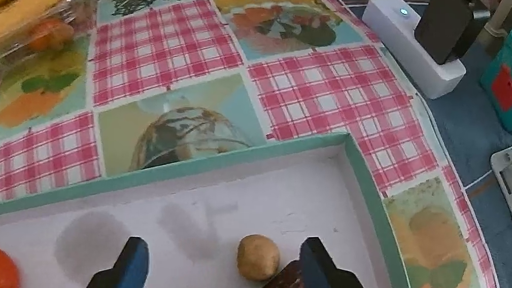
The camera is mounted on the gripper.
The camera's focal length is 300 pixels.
Suppose a robot must pull the power strip, not push it, so it lines up with the image centre. Which side of the power strip should the gripper hold, left or right? Answer: Left.
Suppose the picture is mirrored left-to-right. Is the power strip then to the left or right of the small tan fruit at (257, 257)? Answer: Left.
